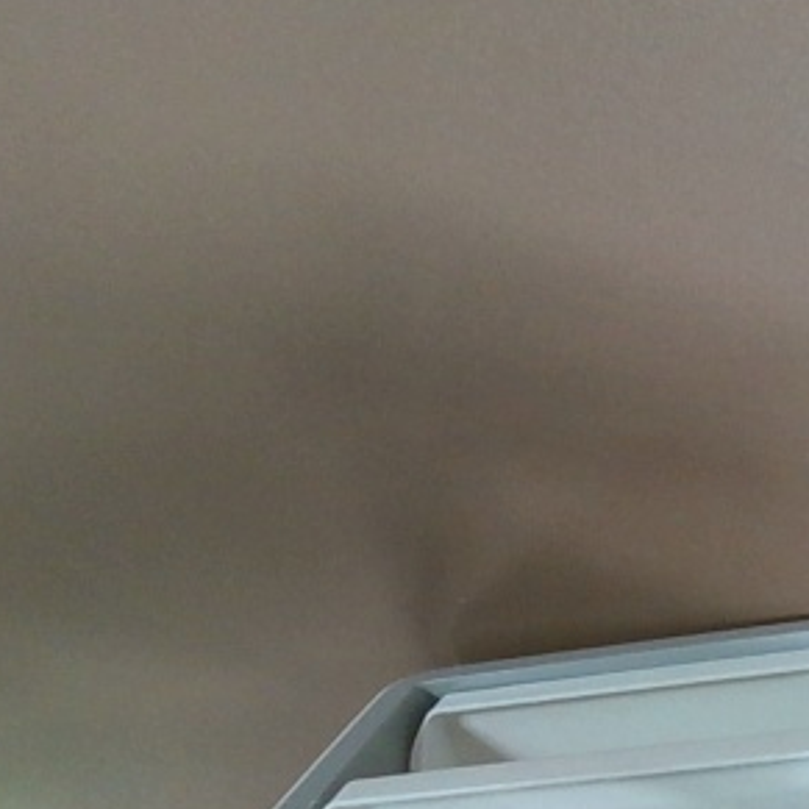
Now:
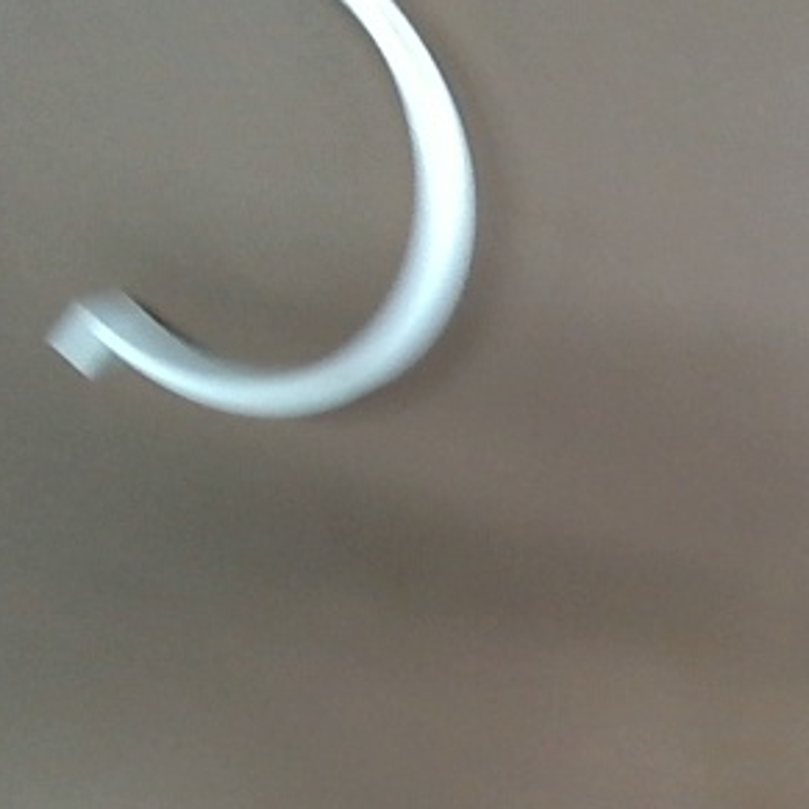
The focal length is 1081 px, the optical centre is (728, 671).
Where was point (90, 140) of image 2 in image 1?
out of view
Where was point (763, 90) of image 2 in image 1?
out of view
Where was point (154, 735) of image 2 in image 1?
out of view
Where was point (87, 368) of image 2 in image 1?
out of view
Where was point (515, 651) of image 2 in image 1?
[75, 166]
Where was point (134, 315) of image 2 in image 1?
out of view
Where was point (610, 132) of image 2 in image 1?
out of view
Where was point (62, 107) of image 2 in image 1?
out of view
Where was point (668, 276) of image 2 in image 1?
out of view
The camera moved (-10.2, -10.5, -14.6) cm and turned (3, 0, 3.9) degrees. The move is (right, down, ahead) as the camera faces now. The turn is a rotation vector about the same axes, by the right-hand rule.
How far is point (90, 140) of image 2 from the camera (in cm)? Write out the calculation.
Match in image 1: out of view, so can't triangulate
Depth by eye ≈ 38.7 cm
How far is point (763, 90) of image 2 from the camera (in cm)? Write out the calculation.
Match in image 1: out of view, so can't triangulate
Depth by eye ≈ 36.0 cm
